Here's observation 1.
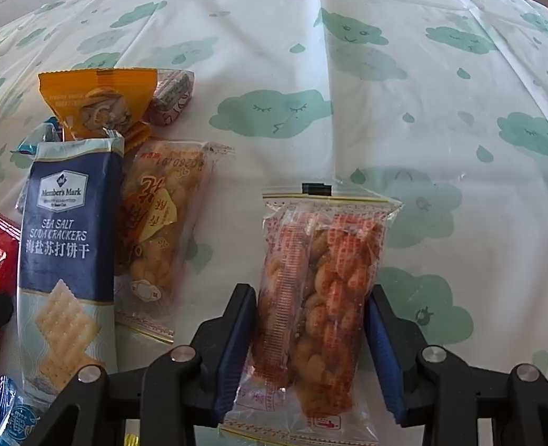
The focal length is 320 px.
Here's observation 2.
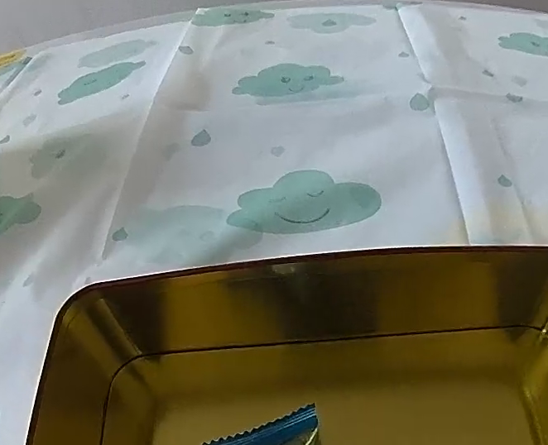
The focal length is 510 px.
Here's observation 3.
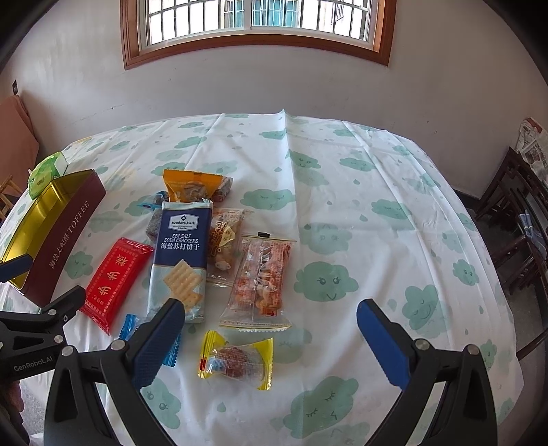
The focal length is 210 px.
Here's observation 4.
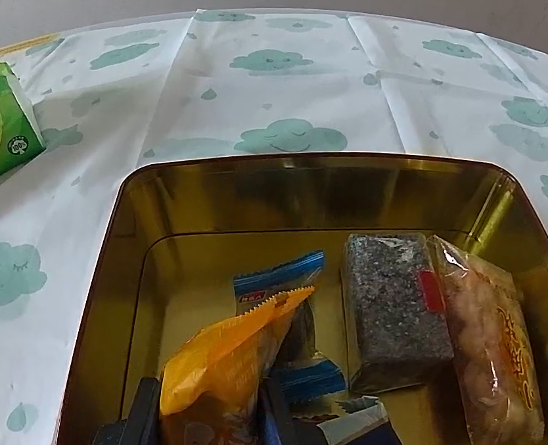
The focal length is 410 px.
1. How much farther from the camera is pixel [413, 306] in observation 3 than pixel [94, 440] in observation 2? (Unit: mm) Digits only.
25
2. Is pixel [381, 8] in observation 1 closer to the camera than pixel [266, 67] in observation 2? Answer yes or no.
Yes
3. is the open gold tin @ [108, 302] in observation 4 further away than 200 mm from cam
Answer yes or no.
No
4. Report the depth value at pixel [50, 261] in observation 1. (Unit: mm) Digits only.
111
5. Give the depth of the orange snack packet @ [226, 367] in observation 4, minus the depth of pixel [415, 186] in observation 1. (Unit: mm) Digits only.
-60
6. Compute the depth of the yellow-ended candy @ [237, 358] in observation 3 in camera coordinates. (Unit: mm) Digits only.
134
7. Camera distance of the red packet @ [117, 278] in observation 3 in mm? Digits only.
178
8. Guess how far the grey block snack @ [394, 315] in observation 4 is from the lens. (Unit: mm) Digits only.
142
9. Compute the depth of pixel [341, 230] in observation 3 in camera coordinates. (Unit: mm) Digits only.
244
